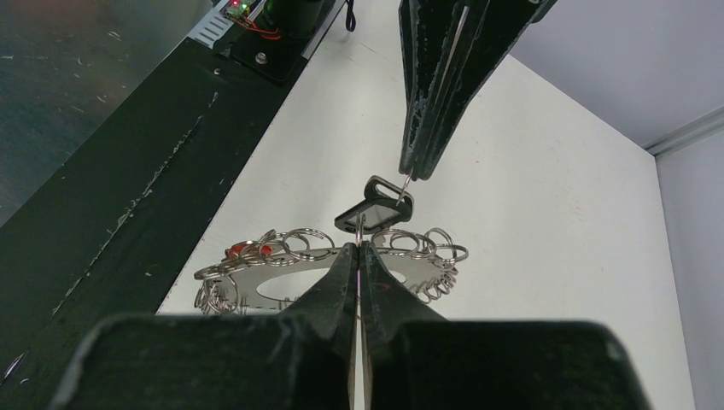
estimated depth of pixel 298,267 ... 19 cm.
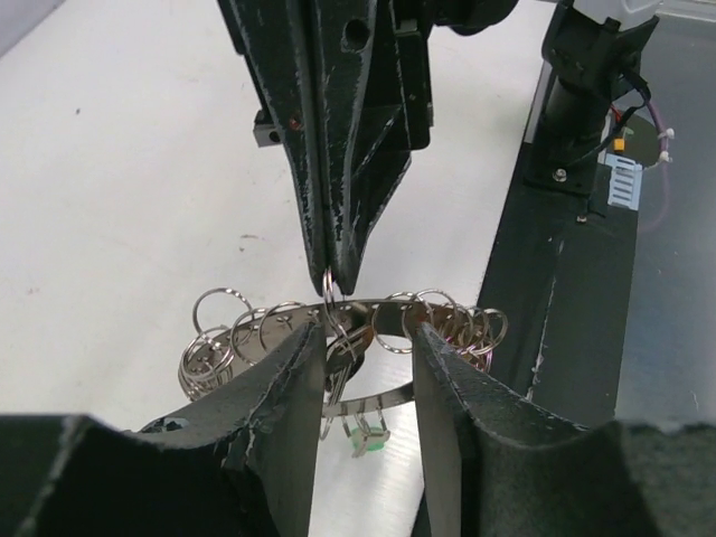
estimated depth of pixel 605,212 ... 47 cm.
